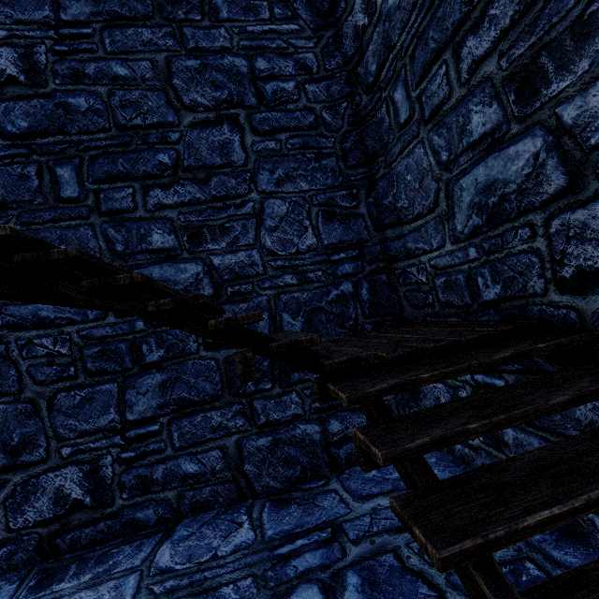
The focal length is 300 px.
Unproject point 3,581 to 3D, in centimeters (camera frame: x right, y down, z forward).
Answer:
(-306, 292, 310)

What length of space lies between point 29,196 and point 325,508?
4.95 m

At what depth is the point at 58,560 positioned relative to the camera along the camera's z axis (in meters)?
3.26

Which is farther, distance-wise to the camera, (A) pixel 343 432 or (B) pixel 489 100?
(A) pixel 343 432

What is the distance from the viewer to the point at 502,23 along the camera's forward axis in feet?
7.08

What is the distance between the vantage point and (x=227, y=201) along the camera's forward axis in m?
3.97

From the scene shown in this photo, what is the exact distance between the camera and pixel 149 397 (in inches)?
142

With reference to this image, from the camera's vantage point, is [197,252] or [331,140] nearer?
[197,252]

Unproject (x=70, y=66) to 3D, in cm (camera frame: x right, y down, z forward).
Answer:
(-288, -293, 378)

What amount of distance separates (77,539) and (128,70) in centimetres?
569

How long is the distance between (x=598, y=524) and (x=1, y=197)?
6.45 metres

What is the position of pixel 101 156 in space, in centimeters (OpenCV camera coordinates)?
(-247, -178, 374)

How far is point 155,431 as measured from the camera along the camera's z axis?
3578 millimetres

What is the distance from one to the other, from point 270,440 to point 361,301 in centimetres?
218

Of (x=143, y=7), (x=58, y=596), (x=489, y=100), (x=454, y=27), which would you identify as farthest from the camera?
(x=143, y=7)

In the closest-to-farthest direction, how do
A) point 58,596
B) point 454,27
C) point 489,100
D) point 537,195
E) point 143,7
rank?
point 537,195
point 489,100
point 454,27
point 58,596
point 143,7

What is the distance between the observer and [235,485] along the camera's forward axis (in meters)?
3.68

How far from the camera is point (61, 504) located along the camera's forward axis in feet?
11.0

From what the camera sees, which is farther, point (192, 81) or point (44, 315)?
point (192, 81)

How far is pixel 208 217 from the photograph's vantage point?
12.8 feet

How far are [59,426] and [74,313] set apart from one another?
1.29m

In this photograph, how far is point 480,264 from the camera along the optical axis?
2.75 meters

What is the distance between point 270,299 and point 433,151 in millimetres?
2486
